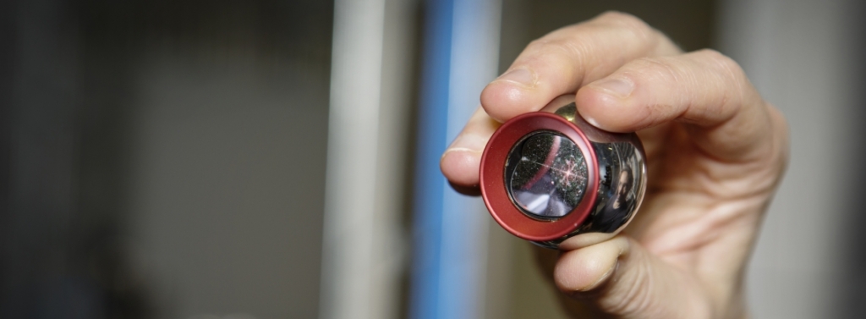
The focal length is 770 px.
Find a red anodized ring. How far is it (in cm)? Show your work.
Position in the image: (499, 178)
Opposite edges: (526, 113), (539, 240)
Size in pixels = √((539 − 526)² + (240 − 113)²) = 128 px
Real size ≈ 3.4 cm
Depth = focal length × real size ÷ size in pixels = 770 × 3.4 ÷ 128 = 20.5 cm
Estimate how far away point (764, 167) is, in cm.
28.1
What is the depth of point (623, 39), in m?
0.274
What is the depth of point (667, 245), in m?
0.291
